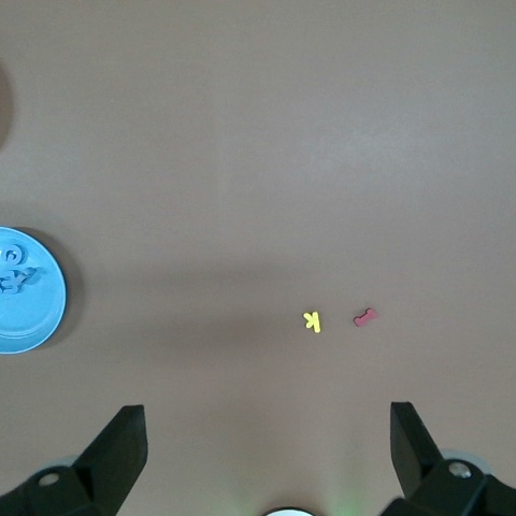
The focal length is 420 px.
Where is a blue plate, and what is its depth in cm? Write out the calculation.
Position in the image: (8, 289)
Opposite edges: (7, 228), (7, 353)
Size in pixels = 353 - 228 = 125 px
Real size ≈ 19.5 cm
Distance from the camera = focal length * real size / size in pixels = 420 * 19.5 / 125 = 65.5 cm
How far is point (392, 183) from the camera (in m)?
0.62
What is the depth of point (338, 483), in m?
0.70
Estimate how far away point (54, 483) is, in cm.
10.2
